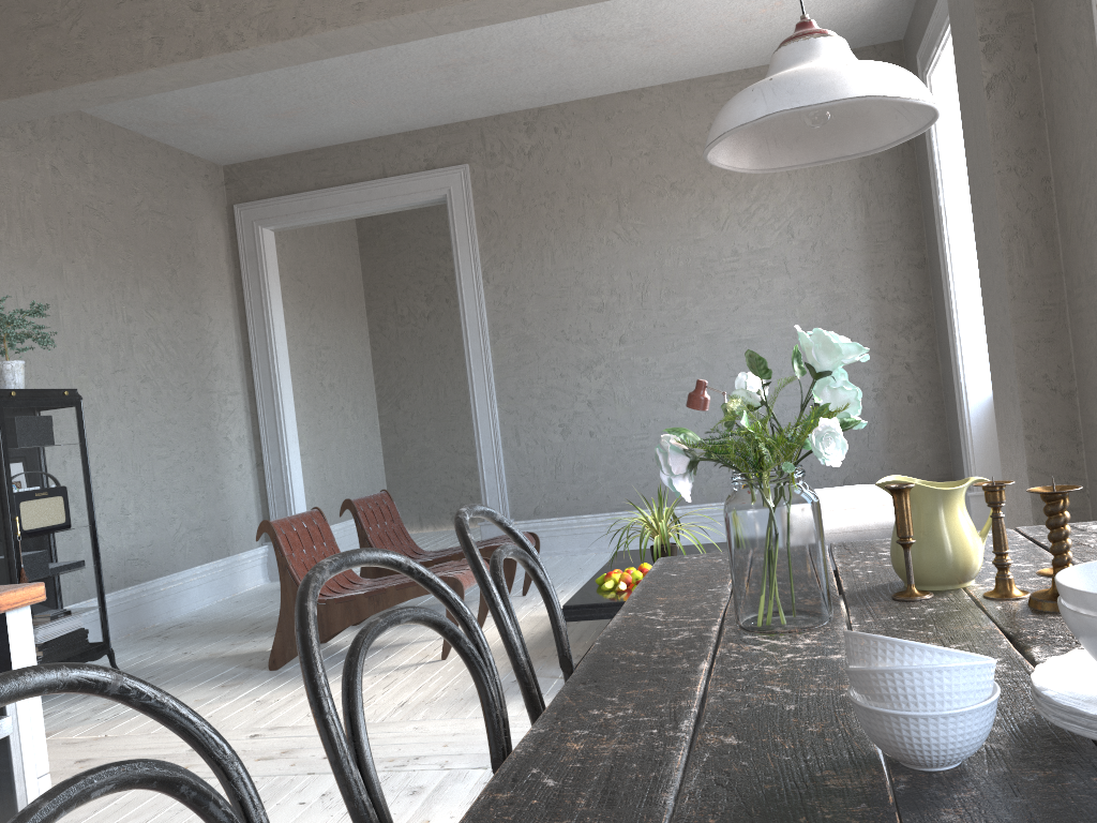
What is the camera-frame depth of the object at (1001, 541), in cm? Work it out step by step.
Opposite edges: (1003, 480), (1006, 600)
Physical span across the line of sight ≈ 17.0 cm
Span in pixels = √((1006 - 1003)² + (600 - 480)²) = 120 px
Focal length ≈ 950 px
Distance = focal length · physical span / span in pixels = 950 · 17.0 / 120 = 134.6 cm
